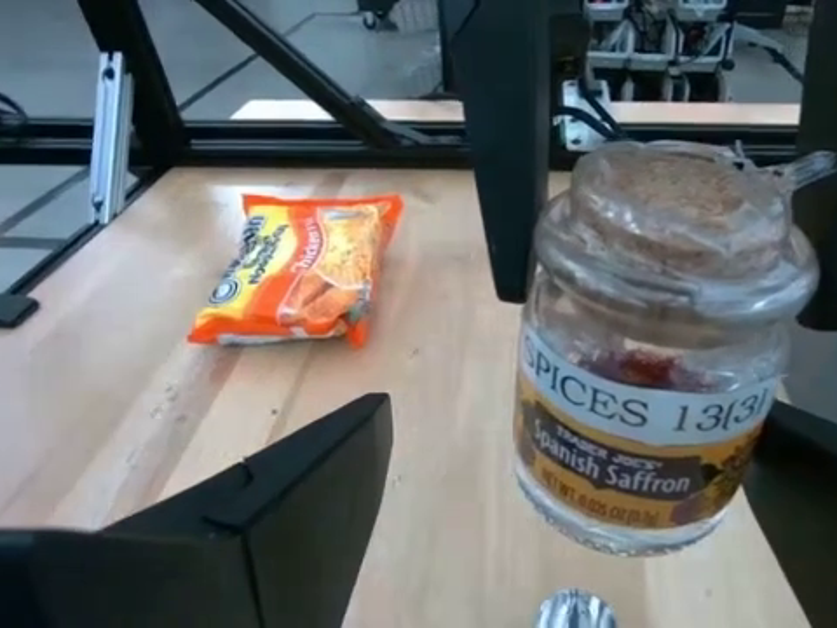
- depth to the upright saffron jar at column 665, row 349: 3 inches
